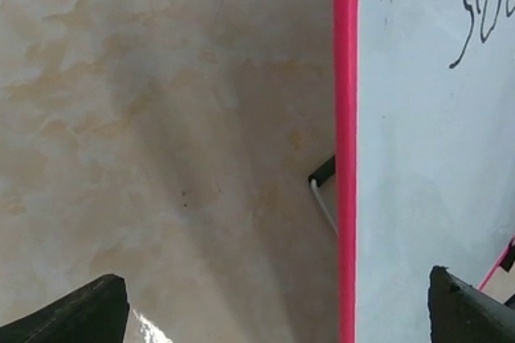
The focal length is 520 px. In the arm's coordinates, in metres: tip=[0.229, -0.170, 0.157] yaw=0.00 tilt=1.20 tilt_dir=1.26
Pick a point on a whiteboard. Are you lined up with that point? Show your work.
Whiteboard: pixel (473, 5)
Spot straight below the gripper: (105, 307)
Offset right in the picture ~ 0.084 m
Offset up in the picture ~ 0.115 m
Picture right, in the arm's axes = (cos(yaw), sin(yaw)) = (cos(0.00), sin(0.00)) = (1.000, 0.000)
Picture up, in the arm's axes = (-sin(yaw), cos(yaw)) = (0.000, 1.000)
Move = offset right * picture right + offset up * picture up = 0.084 * (1.000, 0.000) + 0.115 * (0.000, 1.000) = (0.084, 0.115) m
Target = tip + move = (0.229, -0.170) + (0.084, 0.115) = (0.313, -0.055) m
Length of the move = sqrt(0.084**2 + 0.115**2) = 0.142 m
Lined up (within 0.02 m)? 0.142 >= 0.02, so no
